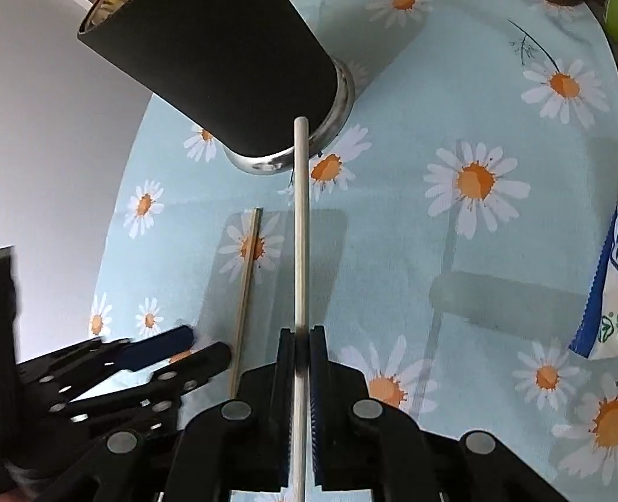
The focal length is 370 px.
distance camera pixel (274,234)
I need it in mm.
Maybe 251 mm.
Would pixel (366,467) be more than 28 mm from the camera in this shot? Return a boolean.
True
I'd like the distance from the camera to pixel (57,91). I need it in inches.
Maybe 44.0 in.
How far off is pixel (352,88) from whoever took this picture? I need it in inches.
Close to 10.0 in.
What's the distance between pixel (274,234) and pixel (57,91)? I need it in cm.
They're about 146.6 cm apart.
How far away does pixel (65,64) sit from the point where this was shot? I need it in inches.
Around 44.1 in.
